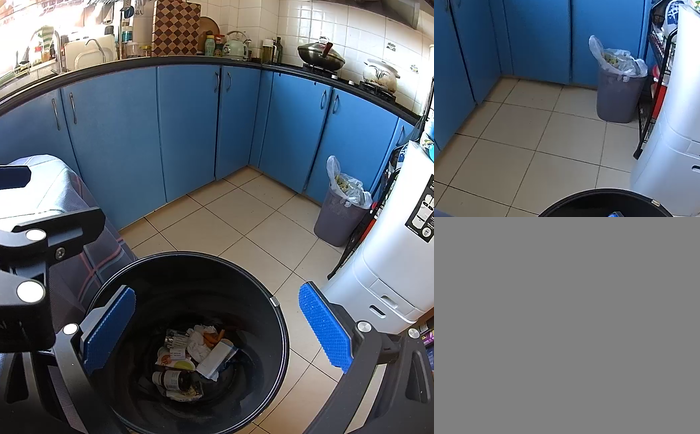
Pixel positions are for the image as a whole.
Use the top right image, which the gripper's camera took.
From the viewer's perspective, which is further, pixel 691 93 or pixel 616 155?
pixel 616 155

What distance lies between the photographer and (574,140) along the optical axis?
3.594 feet

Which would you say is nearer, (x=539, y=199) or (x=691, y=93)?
(x=691, y=93)

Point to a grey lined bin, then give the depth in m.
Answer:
(618, 89), 1.080 m

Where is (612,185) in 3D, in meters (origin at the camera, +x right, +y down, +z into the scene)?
(0.200, 0.306, 0.907)

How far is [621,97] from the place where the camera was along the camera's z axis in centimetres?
110.2

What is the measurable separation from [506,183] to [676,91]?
0.72m

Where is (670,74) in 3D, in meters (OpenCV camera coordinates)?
(0.363, -0.128, 0.737)

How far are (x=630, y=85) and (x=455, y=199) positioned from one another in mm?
916

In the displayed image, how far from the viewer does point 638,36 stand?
3.757 ft

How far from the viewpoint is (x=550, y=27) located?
121.1 cm

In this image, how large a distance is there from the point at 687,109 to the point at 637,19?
2.281 feet

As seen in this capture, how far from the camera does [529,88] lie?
56.06 inches

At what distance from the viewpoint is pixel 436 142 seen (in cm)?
88.5

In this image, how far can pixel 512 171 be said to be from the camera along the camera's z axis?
923mm

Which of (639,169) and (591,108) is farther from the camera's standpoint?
(591,108)

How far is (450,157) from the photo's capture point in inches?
37.10

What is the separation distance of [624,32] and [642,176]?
729 millimetres
